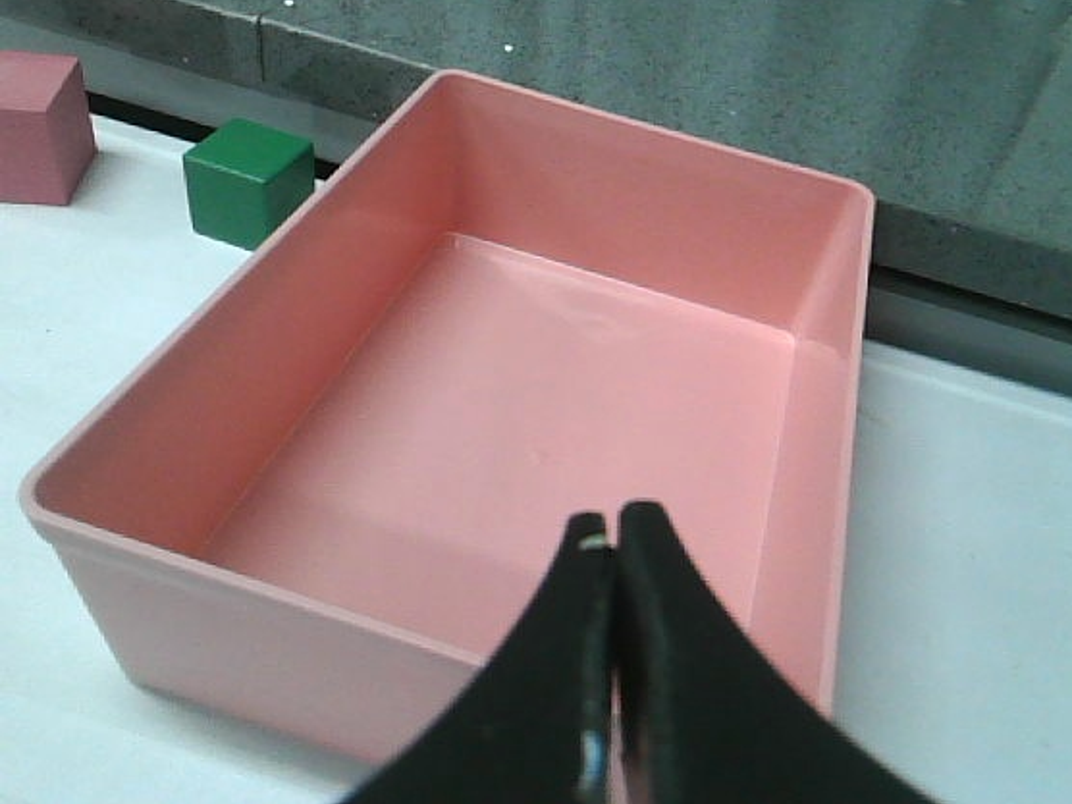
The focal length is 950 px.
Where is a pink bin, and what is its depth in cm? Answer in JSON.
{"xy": [388, 643], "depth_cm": 26.2}
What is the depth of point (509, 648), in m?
0.082
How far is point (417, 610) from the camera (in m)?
0.373
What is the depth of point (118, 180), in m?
0.545
